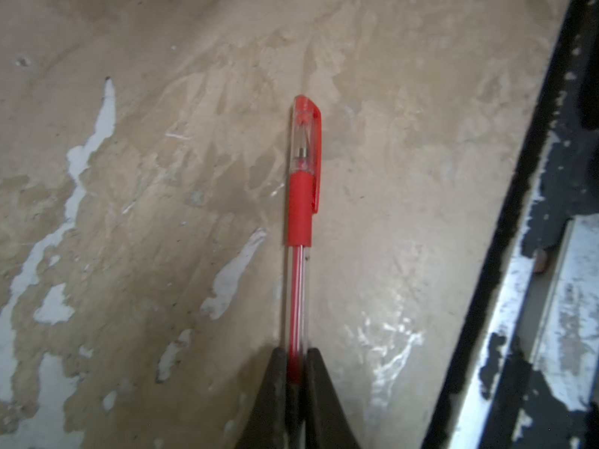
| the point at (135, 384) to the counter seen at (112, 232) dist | 2.4 inches. |
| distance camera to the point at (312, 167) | 4.2 inches. |
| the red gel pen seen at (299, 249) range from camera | 4.0 inches. |
